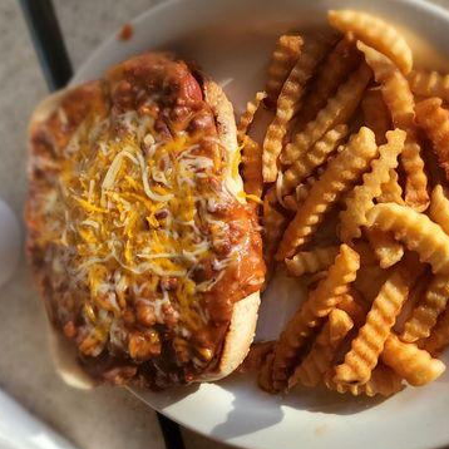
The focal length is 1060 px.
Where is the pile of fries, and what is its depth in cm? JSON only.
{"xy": [374, 213], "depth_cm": 47.3}
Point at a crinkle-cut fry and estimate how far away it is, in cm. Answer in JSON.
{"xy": [403, 122], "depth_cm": 48.7}
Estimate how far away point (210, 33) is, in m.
0.532
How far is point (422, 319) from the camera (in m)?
0.483
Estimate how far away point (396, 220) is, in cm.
46.8
